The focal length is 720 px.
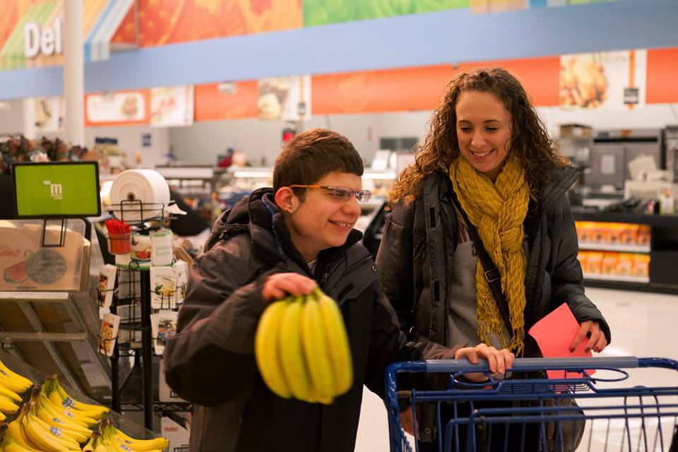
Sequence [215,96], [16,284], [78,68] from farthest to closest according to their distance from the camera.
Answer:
1. [215,96]
2. [78,68]
3. [16,284]

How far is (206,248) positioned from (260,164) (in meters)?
14.0

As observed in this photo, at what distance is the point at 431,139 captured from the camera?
2303 millimetres

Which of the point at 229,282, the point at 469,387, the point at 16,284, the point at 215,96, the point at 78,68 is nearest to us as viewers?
the point at 229,282

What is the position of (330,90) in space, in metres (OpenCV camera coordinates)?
(-0.11, -1.90, 10.07)

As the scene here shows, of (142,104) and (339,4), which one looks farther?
(142,104)

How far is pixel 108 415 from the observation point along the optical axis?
2.95 meters

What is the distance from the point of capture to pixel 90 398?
10.7 ft

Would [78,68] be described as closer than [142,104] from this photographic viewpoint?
Yes

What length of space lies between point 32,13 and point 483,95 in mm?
11796

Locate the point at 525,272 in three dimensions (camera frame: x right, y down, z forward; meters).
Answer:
(0.55, 0.14, 2.11)

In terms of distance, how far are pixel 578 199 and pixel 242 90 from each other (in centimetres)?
526

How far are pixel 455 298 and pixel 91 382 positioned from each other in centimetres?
203

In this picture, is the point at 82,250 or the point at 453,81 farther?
the point at 82,250

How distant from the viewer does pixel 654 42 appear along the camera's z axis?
7457mm

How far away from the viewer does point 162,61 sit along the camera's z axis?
10.9 metres

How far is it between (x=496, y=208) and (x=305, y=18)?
7.86 metres

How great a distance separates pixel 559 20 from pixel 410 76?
2174 millimetres

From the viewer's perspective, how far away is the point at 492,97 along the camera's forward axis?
6.80ft

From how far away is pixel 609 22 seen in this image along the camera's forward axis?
7590mm

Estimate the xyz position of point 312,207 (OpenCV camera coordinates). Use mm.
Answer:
(-62, -42, 1684)

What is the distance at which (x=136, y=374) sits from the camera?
379cm

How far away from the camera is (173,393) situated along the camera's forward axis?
3.32 metres
